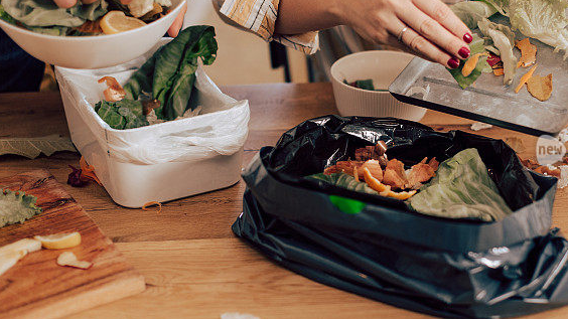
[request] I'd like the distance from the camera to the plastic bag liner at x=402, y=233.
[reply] Close to 97.1 centimeters.
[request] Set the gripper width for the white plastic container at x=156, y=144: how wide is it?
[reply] I'd put it at 19.4 centimeters.
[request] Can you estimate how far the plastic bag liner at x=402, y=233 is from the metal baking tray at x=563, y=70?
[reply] It comes to 33.6 centimeters.
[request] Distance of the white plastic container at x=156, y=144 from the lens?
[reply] Looks like 107.6 centimeters.
